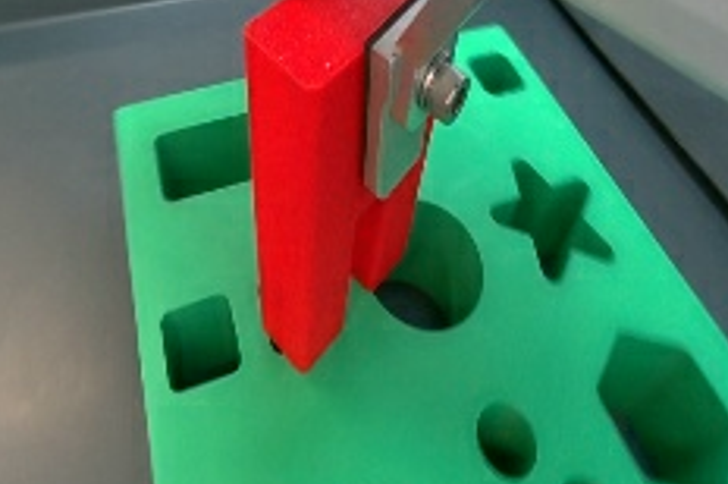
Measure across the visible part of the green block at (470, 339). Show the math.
Real span: about 23.1 cm
Endpoints: (142, 374), (707, 315)
Span in the image = sqrt((707 - 142)^2 + (374 - 315)^2) = 568 px
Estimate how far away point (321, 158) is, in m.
0.12
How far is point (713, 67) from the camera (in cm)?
6.2
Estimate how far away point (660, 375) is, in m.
0.21
